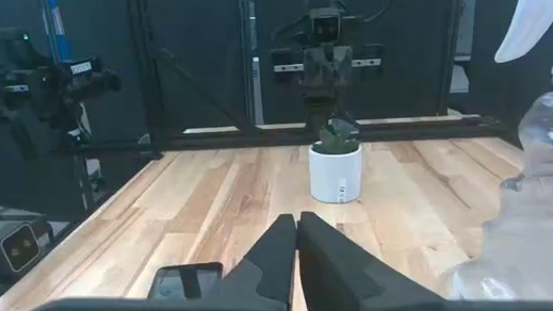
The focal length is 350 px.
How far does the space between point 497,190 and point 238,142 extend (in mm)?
501

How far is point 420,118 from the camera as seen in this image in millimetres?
862

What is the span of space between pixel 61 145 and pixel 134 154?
0.621 ft

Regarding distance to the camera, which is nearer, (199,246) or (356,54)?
(199,246)

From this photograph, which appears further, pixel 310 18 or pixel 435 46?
pixel 435 46

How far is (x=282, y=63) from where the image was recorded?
0.572m

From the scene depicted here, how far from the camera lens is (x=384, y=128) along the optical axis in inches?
31.38

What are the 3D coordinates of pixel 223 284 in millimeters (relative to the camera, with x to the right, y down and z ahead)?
(-10, 24, 61)

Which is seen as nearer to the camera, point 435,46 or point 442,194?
point 442,194

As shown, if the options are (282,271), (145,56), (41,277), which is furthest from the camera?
(145,56)

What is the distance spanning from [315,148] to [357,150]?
0.194 ft

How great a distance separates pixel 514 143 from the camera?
0.691 metres

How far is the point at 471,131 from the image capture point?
751 millimetres

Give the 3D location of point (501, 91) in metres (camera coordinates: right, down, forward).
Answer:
(0.492, -0.141, 0.778)

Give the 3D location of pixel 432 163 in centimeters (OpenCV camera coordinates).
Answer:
(27.6, 1.5, 62.4)

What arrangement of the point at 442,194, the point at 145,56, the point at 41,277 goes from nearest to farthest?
the point at 41,277
the point at 442,194
the point at 145,56

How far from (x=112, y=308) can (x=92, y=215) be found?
1.815ft

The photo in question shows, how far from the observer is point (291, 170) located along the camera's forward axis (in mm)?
633

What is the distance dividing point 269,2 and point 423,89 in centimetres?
45.2

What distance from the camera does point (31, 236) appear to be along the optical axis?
0.388 meters

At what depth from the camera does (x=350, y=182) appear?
49.3 centimetres

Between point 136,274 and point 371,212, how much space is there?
30.5cm

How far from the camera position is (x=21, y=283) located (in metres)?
0.360
